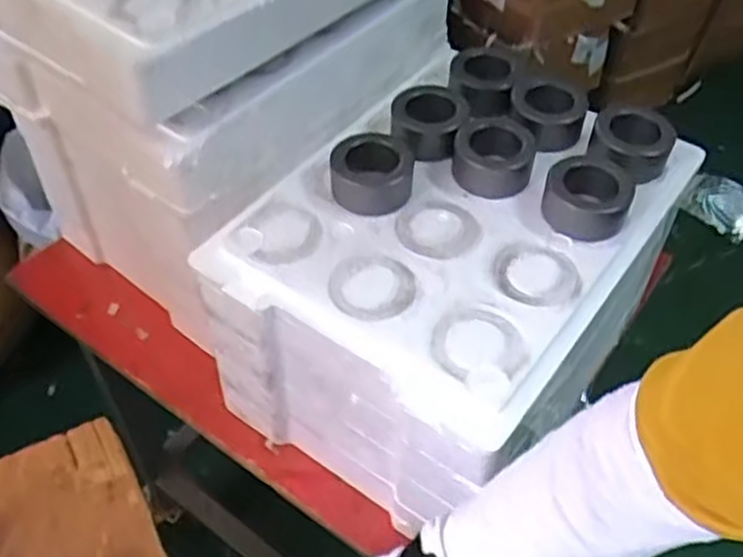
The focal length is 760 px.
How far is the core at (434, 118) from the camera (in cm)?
68.0
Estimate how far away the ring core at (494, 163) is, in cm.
65.6
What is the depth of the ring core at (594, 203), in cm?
62.8
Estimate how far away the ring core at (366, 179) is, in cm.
62.9
